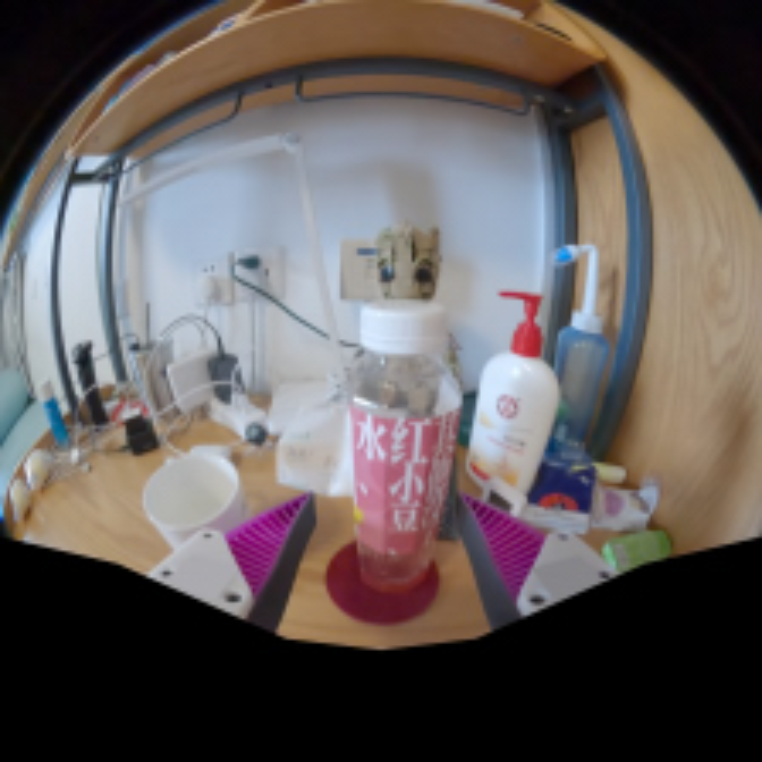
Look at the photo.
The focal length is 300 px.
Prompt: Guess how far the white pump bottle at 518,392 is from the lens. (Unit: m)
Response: ~0.221 meters

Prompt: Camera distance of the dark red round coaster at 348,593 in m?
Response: ~0.177 meters

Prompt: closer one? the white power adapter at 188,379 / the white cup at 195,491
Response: The white cup

